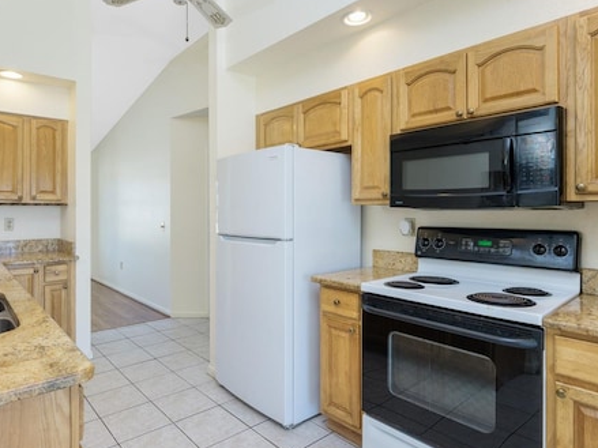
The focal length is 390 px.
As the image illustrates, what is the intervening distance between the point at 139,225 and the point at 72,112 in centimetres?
224

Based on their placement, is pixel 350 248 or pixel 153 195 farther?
pixel 153 195

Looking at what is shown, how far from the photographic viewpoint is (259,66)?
2.94 metres

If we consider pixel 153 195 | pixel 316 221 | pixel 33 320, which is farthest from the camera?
pixel 153 195

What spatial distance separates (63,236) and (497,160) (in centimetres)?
347

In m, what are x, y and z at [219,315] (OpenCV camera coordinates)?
(-0.58, 0.66, 2.75)

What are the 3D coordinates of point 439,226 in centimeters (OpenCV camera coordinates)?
(79, 1, 235)

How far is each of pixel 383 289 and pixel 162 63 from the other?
3.99m

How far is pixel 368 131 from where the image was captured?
2.36 meters

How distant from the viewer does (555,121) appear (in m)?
1.70

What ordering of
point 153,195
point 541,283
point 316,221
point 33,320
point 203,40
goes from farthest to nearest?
point 153,195 > point 203,40 > point 316,221 > point 541,283 > point 33,320

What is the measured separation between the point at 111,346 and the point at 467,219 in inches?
127

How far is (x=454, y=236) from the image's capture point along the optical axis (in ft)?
7.40

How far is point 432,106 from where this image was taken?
2099 millimetres

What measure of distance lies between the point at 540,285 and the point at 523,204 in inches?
18.1

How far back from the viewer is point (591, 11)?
165cm

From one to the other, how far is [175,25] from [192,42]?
351 millimetres

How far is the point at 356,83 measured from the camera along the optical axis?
2437 mm

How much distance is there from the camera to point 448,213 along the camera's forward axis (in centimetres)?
233

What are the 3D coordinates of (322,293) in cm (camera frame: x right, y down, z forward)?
(12, 41, 232)

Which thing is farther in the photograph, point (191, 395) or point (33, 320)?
point (191, 395)

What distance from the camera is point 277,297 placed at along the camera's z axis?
230 cm
